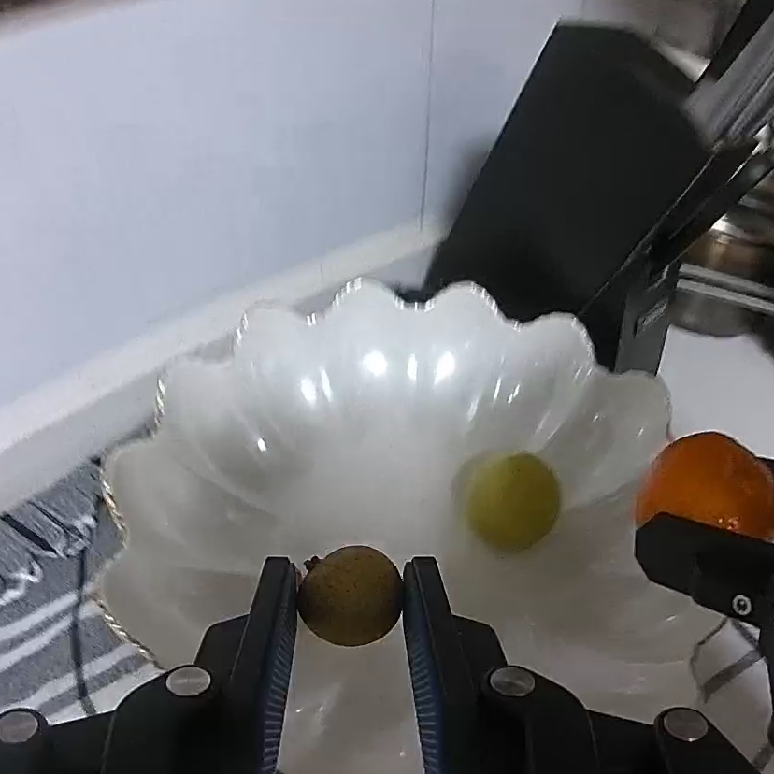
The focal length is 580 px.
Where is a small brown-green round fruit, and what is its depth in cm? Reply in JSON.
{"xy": [350, 609], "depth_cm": 11.2}
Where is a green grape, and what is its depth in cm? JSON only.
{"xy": [511, 499], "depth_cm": 26.1}
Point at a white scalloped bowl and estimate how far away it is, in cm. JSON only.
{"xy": [355, 391], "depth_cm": 32.9}
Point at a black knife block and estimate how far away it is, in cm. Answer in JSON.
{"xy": [580, 204], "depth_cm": 27.6}
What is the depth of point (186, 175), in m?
0.279
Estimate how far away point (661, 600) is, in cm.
22.9
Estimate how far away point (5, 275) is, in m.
0.245
